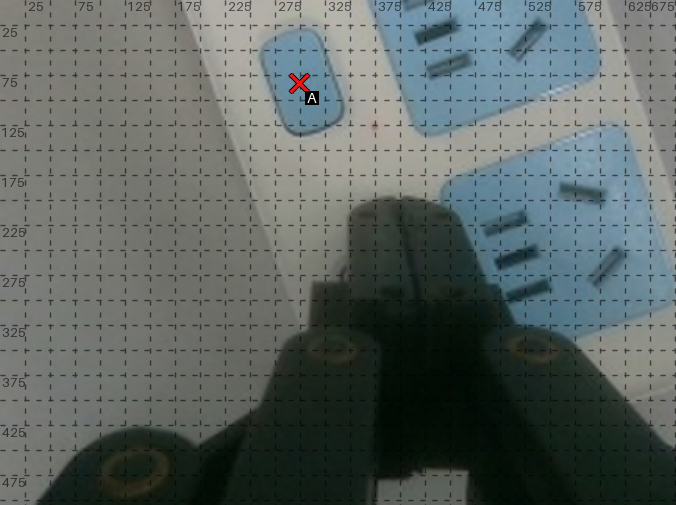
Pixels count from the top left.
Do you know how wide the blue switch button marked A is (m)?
0.012

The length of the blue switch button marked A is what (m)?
0.018

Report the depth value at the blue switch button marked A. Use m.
0.109

